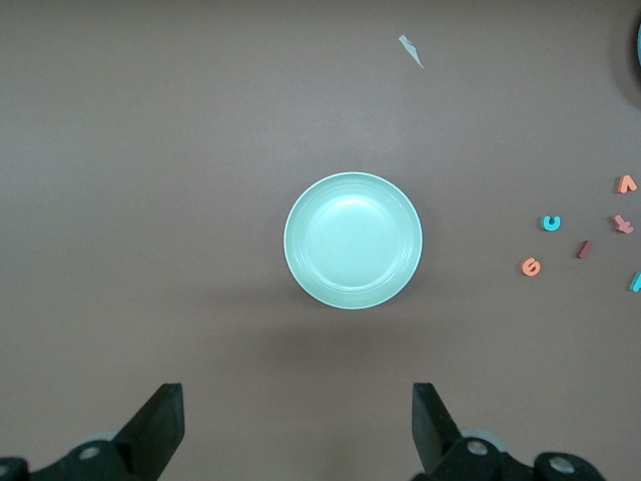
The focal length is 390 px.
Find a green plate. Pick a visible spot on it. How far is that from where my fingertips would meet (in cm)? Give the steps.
Where the fingertips would meet: at (299, 391), depth: about 16.4 cm
Green plate: at (353, 241), depth: about 57.0 cm
Ahead = object depth - fingertip depth = 57.0 - 16.4 = 40.6 cm
Right of the fingertips: about 5.3 cm
Down from the fingertips: about -6.8 cm
Distance = sqrt(ahead^2 + right^2 + down^2) = sqrt(40.6^2 + 5.3^2 + (-6.8)^2) = 41.5 cm
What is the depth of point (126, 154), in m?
0.57
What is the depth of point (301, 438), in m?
0.61
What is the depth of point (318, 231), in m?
0.57
